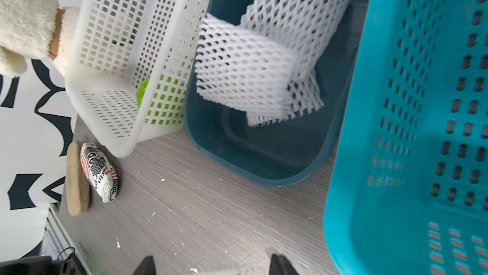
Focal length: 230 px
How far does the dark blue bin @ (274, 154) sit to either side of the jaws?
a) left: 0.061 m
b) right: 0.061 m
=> b
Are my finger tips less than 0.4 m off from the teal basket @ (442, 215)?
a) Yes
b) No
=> a
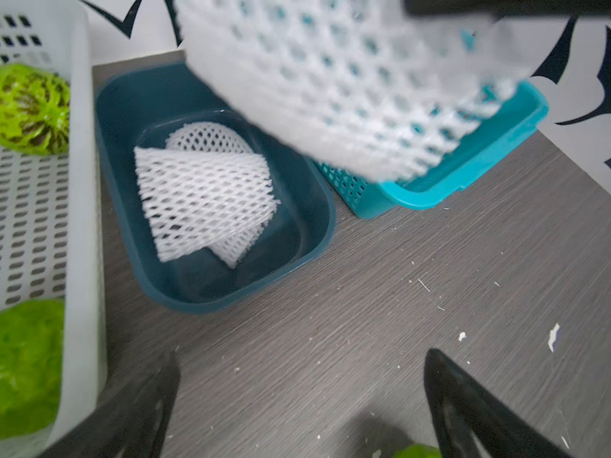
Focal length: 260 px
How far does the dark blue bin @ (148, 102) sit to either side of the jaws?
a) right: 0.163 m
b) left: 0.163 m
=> b
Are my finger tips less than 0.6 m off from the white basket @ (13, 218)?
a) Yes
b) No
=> a
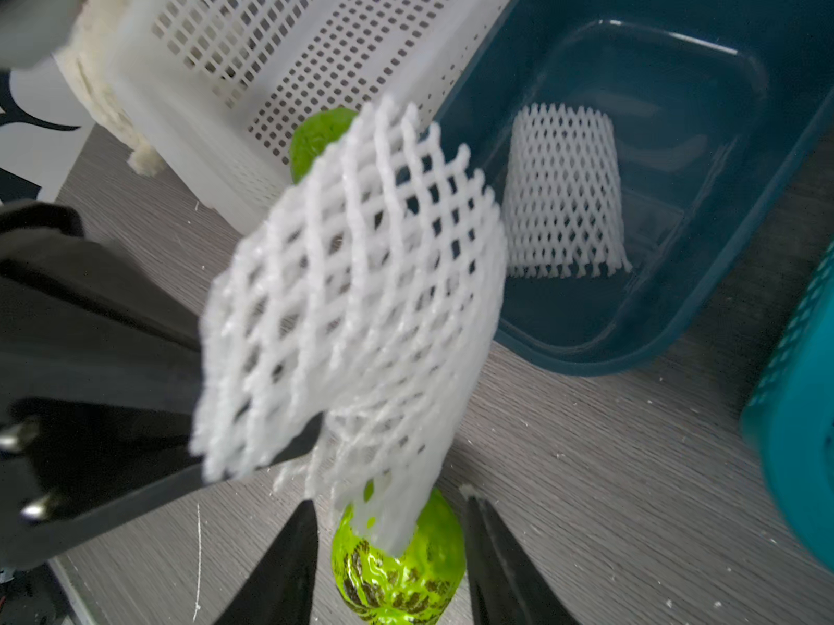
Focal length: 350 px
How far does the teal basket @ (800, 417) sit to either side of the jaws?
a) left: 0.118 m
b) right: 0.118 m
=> b
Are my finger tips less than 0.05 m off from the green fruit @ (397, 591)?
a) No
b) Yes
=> a
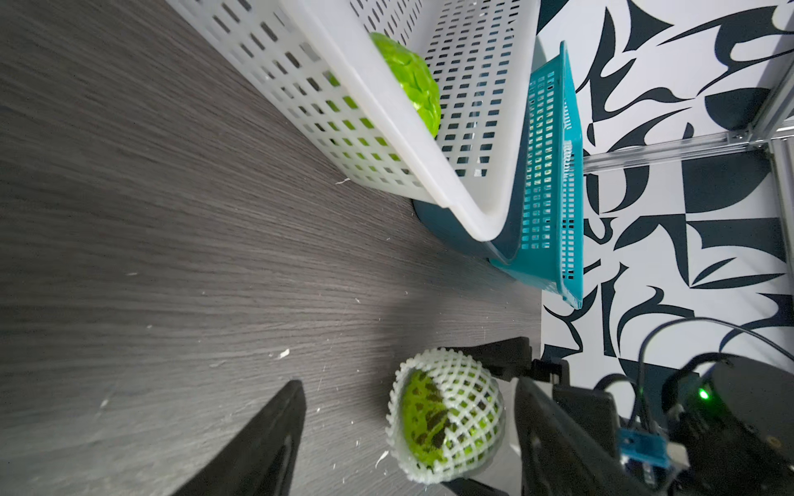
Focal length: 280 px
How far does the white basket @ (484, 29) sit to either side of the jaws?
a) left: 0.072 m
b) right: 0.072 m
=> b
